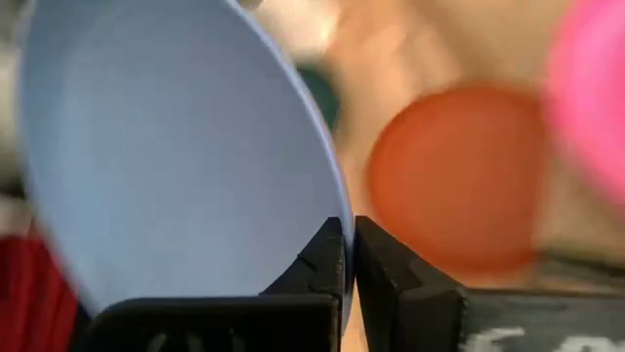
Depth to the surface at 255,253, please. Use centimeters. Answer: 14 centimeters
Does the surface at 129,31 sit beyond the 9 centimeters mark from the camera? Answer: Yes
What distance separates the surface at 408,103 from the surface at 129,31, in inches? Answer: 13 inches
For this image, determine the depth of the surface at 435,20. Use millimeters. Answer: 418 millimeters
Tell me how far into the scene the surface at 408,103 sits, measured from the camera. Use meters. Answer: 0.39 meters
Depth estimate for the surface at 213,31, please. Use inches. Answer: 4 inches
